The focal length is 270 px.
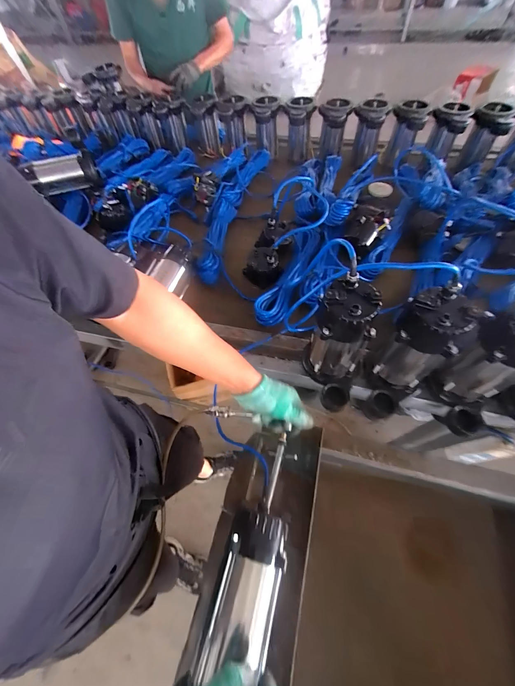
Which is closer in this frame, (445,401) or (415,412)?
(445,401)

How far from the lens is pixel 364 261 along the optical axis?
73.7 centimetres

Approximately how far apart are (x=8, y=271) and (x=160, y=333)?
19.5 centimetres

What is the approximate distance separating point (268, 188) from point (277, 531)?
1112mm

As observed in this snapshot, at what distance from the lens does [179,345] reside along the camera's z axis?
400 mm

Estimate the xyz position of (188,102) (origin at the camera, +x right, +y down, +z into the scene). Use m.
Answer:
(-0.269, -0.932, 1.035)

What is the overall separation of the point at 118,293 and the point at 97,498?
229mm

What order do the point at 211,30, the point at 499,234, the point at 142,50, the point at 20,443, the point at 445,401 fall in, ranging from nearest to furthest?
the point at 20,443, the point at 445,401, the point at 499,234, the point at 211,30, the point at 142,50

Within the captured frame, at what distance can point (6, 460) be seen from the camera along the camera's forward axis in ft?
0.59

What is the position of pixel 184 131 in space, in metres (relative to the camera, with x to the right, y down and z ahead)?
(-0.301, -0.876, 1.107)

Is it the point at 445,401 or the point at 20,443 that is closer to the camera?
the point at 20,443

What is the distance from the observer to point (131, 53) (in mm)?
1142

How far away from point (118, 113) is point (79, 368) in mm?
1435

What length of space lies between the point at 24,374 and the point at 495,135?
134.7 centimetres

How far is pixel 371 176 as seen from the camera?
909 mm

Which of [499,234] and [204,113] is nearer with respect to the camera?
[499,234]

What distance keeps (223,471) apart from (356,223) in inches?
42.48

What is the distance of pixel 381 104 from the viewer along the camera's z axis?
869 mm

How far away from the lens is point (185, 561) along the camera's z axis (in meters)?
1.00

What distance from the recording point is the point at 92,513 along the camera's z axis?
0.27 m

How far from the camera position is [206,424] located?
1302 millimetres

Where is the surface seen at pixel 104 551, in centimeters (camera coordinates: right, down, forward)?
(-17.3, 23.5, 30.1)

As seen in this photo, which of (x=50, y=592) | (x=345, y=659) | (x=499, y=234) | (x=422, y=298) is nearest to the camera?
(x=50, y=592)
